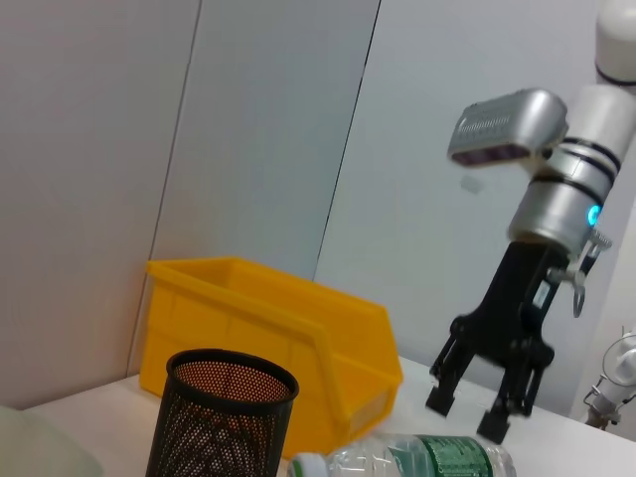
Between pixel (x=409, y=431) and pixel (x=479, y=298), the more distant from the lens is pixel (x=479, y=298).
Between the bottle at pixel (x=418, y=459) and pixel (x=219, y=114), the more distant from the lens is pixel (x=219, y=114).
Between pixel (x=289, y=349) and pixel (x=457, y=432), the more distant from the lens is pixel (x=457, y=432).
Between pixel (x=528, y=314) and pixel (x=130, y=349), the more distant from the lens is pixel (x=130, y=349).
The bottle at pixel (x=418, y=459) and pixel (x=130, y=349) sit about 29cm from each other.
